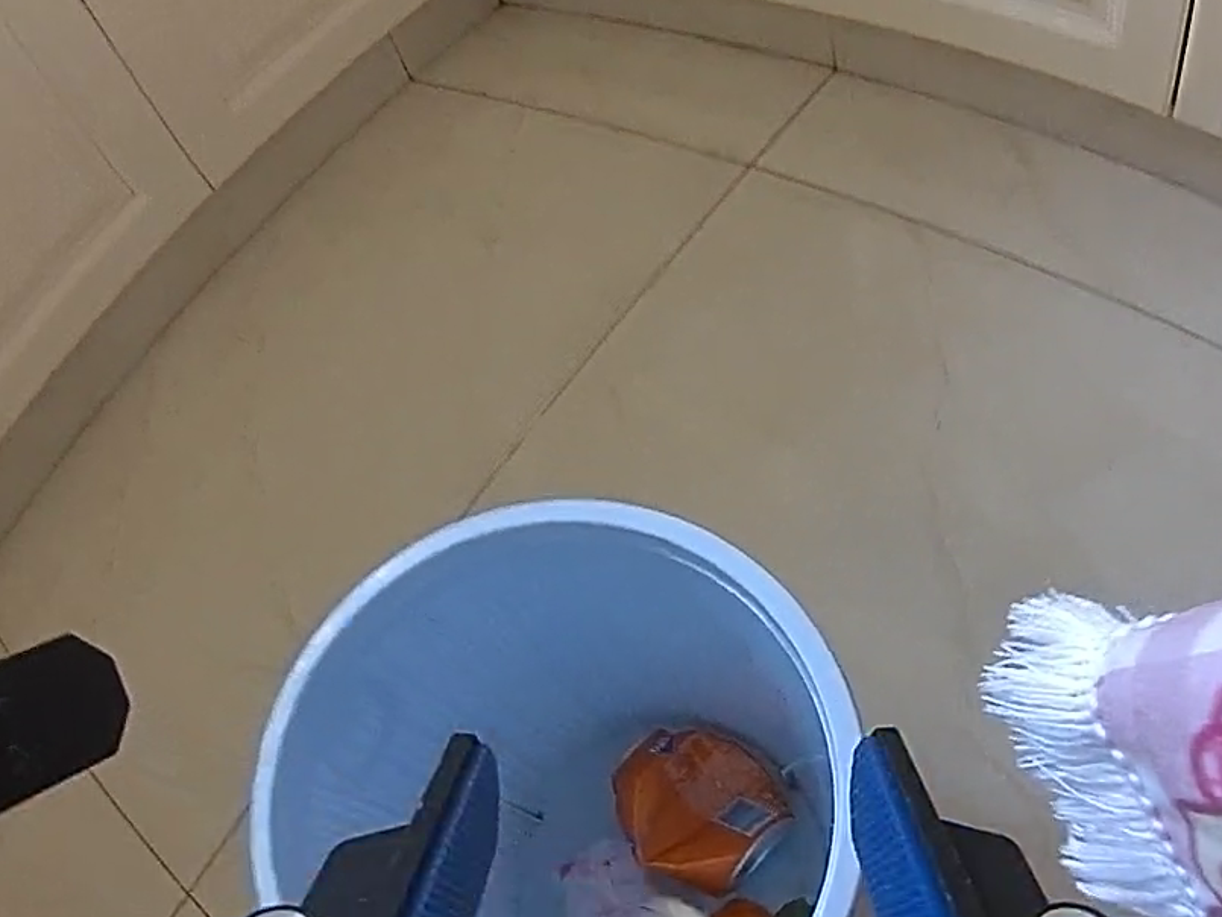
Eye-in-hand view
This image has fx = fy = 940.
the blue bucket depth from viewpoint: 436mm
width (the crushed orange soda can): 94mm
direct distance the blue bucket at pixel [545, 627]–the crushed orange soda can at pixel [706, 805]: 139mm
the crushed orange soda can depth: 489mm
